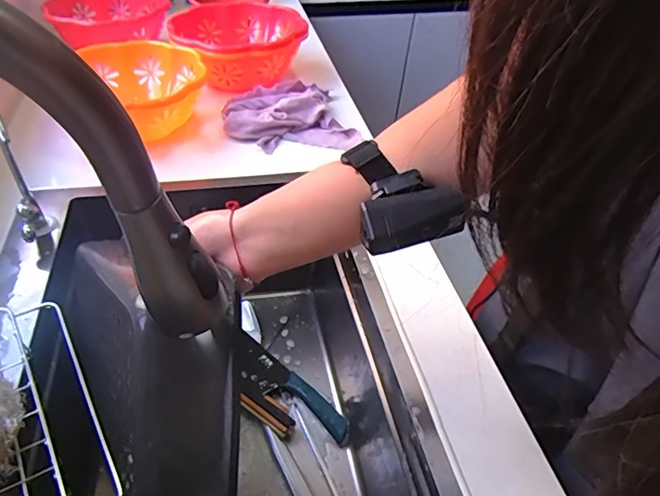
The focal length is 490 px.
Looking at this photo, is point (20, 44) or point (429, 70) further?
point (429, 70)

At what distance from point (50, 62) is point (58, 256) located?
15.98 inches

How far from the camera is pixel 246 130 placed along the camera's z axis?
76.8cm

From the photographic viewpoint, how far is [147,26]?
0.97 metres

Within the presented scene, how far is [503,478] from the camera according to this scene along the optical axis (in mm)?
399

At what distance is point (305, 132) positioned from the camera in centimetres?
80.6

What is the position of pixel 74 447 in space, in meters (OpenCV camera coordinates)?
(-0.331, 0.259, 0.586)

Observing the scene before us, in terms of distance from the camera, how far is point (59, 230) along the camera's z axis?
0.59 metres

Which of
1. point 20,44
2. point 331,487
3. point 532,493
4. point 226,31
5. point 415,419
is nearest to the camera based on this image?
point 20,44

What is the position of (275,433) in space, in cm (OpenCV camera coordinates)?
(-7.2, 24.5, 62.5)

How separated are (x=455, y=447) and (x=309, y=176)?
259 mm

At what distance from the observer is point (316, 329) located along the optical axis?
0.78m

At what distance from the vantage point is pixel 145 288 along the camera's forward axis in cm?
28.4

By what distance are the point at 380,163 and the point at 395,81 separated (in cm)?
143.8

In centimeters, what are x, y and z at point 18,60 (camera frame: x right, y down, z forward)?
(-12.8, -7.7, 19.8)

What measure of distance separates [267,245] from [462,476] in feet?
0.81

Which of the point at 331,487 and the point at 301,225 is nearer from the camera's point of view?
the point at 301,225

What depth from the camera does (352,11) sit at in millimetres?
1517

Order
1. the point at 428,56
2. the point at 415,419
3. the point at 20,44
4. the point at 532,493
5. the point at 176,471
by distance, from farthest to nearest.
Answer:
the point at 428,56 > the point at 415,419 > the point at 532,493 > the point at 176,471 > the point at 20,44

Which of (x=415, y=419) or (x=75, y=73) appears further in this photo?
(x=415, y=419)

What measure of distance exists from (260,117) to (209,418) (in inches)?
21.40

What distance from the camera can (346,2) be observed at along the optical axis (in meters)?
1.51

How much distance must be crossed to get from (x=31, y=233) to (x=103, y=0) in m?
0.74
